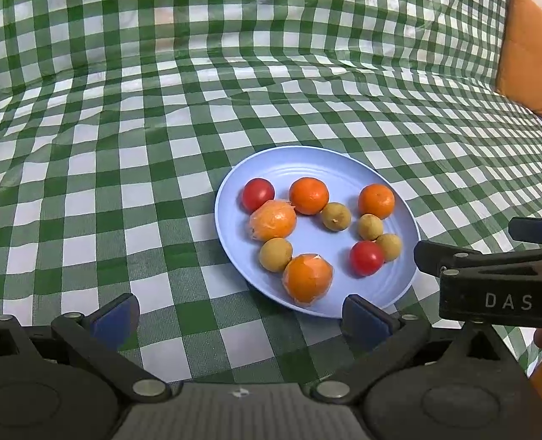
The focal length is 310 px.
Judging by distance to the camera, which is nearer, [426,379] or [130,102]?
[426,379]

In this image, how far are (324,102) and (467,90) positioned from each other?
524mm

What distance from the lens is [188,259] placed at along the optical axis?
260 millimetres

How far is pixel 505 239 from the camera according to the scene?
0.348 meters

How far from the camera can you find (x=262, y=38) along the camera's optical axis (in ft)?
1.754

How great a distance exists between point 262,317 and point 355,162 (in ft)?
0.680

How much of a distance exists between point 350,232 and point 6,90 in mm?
600

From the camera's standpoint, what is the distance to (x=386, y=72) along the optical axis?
1.874ft

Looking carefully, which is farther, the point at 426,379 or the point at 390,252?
the point at 390,252

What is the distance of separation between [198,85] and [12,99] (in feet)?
1.129

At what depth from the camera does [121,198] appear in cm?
29.3

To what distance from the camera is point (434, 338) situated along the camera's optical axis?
3.22 inches

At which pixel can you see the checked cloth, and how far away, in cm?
(125, 129), 35.5 cm

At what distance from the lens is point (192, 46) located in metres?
0.494

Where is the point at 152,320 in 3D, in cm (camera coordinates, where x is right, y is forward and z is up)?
(-8.9, 21.8, -7.7)

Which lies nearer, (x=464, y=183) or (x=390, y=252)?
(x=390, y=252)

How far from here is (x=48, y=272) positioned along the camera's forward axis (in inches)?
8.71

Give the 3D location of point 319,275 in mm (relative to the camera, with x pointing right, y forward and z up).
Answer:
(36, 229, -41)
